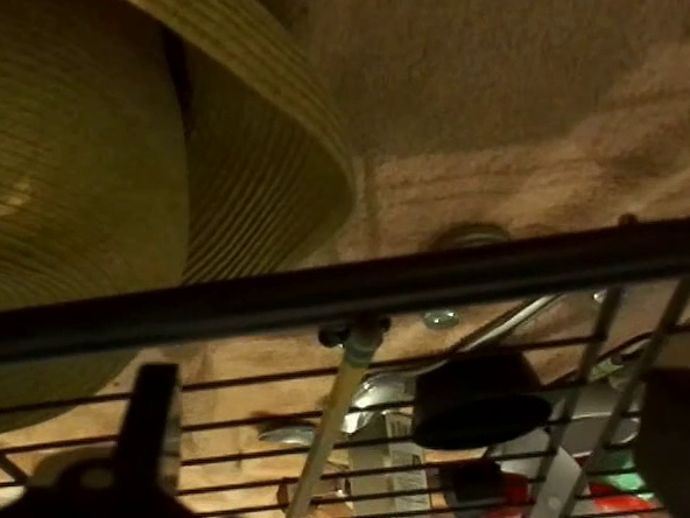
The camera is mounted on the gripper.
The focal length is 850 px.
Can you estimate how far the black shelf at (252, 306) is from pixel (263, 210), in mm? 159 mm
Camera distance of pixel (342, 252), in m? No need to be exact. 0.44 m
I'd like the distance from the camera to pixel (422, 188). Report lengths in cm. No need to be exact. 40 cm
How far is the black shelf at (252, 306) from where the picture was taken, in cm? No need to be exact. 20 cm
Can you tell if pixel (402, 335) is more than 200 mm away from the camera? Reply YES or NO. YES
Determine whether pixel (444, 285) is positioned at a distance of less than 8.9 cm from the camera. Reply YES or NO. NO
